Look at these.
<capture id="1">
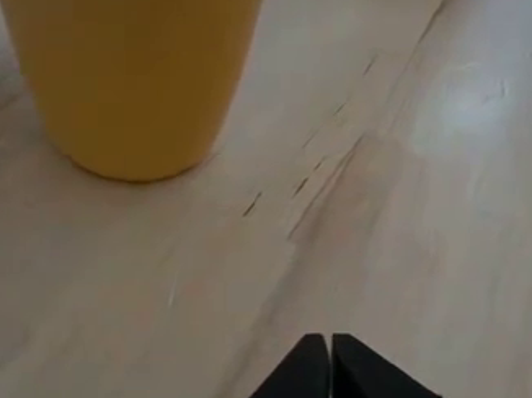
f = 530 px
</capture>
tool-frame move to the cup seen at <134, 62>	4.9 cm to the left; 5.9 cm up; 4.9 cm forward
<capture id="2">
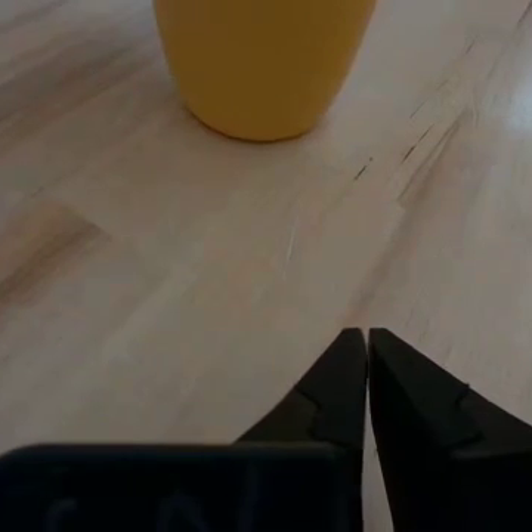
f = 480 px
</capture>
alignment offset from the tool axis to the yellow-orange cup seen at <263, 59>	2.8 cm to the left; 6.6 cm up
